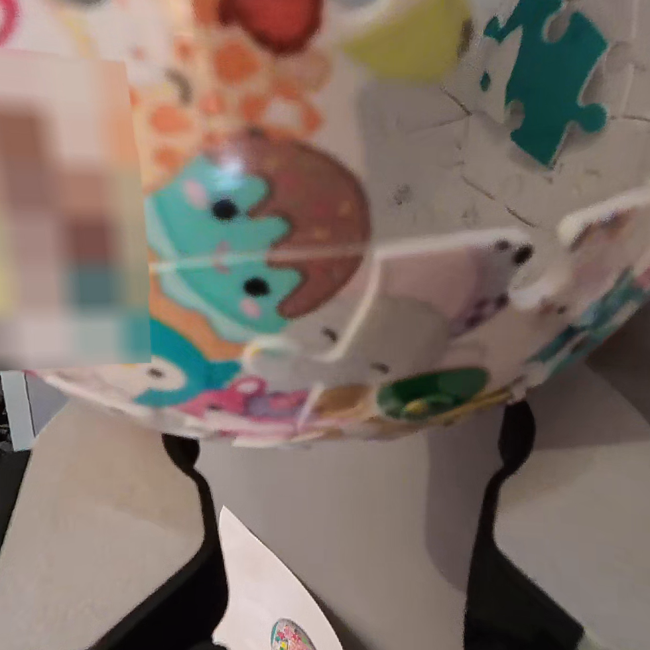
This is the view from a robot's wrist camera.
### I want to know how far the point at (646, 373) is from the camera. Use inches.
4.7 inches.

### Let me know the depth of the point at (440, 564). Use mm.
About 169 millimeters from the camera.

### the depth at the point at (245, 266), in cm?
About 4.8 centimeters from the camera.

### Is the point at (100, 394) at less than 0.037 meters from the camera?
nope

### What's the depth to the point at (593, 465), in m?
Looks like 0.080 meters.

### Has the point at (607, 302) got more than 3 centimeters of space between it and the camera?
yep

